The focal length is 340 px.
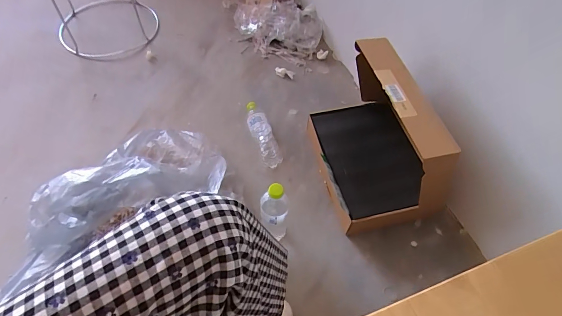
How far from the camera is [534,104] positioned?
1.125m

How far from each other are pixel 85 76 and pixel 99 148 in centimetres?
32.8

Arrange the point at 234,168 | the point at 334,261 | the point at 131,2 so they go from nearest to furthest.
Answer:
1. the point at 334,261
2. the point at 234,168
3. the point at 131,2

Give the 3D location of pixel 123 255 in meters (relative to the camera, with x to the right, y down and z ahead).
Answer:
(-0.129, 0.080, 0.284)

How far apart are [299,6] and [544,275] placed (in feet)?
3.489

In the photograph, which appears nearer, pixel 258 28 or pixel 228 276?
pixel 228 276

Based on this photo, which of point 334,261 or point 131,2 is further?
point 131,2

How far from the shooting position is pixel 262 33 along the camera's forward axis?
1.181 metres

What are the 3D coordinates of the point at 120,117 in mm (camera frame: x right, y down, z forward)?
(-507, -127, 1086)

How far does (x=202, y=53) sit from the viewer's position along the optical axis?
3.899ft

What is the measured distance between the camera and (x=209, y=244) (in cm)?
30.1

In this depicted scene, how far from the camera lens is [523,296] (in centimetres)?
31.9

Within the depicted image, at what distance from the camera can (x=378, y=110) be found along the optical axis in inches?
38.92

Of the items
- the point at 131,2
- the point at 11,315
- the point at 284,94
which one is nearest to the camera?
the point at 11,315

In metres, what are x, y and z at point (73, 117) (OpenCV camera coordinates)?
(-0.661, -0.130, 1.097)

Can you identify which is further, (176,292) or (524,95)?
(524,95)

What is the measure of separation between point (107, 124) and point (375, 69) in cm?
82.0

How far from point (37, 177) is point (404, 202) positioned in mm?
999

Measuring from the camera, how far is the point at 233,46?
118.8 centimetres

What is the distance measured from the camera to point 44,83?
117.1 centimetres

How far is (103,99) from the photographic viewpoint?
113.6cm

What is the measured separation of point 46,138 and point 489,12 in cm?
139.2

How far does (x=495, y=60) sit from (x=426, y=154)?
2.483ft
